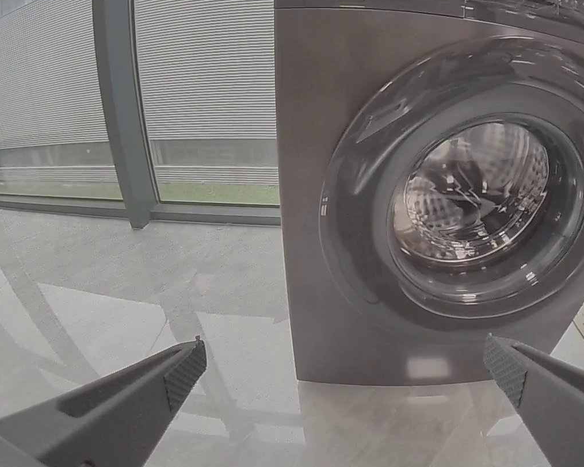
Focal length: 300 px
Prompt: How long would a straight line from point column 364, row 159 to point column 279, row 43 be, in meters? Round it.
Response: 0.17 meters

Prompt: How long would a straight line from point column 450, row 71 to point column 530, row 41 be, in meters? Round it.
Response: 0.11 meters

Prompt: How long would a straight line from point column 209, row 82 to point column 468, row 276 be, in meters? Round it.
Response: 1.08 meters

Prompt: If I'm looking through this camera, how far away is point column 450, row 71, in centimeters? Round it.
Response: 26 centimeters

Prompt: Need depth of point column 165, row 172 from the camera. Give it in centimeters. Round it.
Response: 130 centimeters

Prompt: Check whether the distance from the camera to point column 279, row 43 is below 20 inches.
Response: yep

